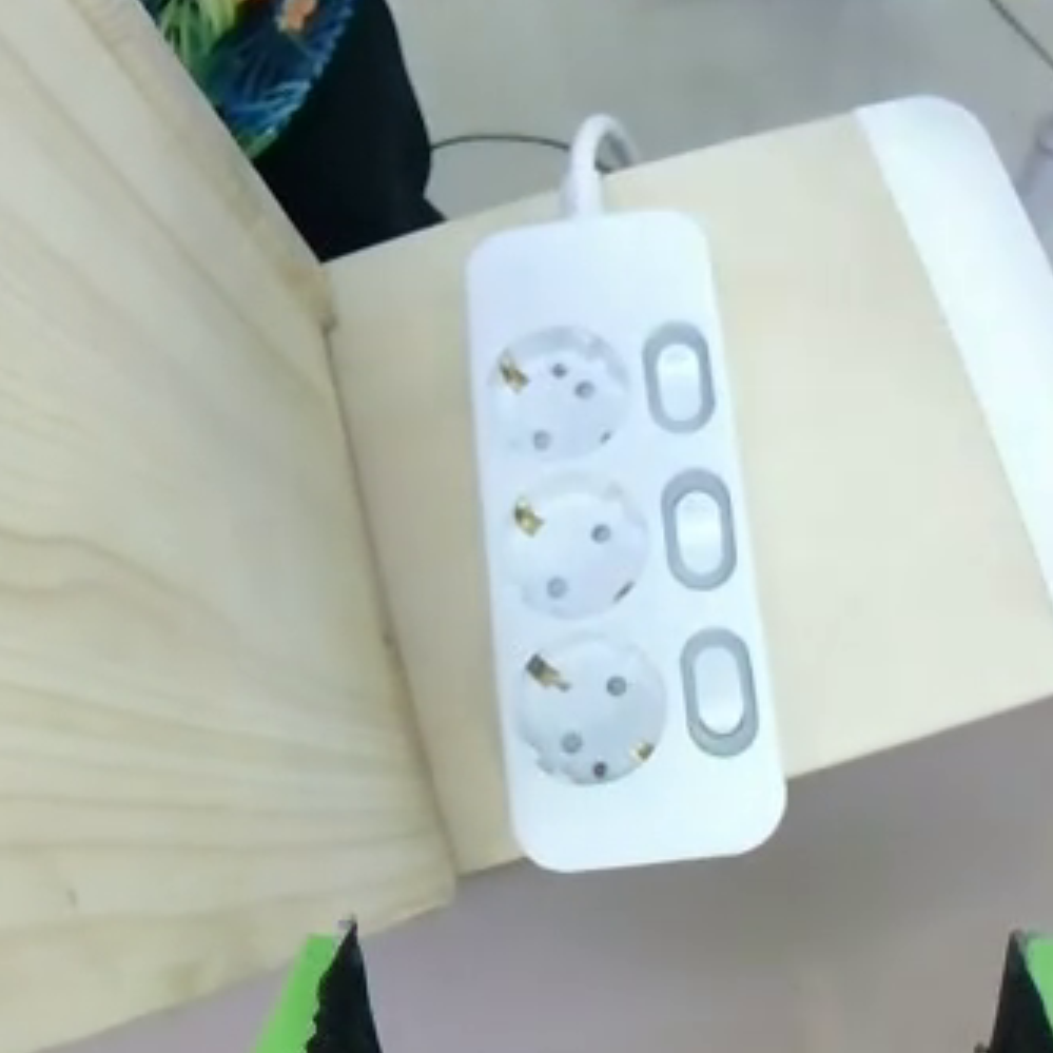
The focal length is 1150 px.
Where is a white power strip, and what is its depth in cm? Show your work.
Position in the image: (630, 662)
Edges: (484, 524), (741, 492)
Size in the image = sqrt((741 - 484)^2 + (524 - 492)^2) = 259 px
Actual size: about 6.9 cm
Distance = focal length * actual size / size in the image = 1150 * 6.9 / 259 = 30.6 cm
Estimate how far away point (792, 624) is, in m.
0.328
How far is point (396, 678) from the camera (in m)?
0.330
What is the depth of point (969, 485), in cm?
32.9
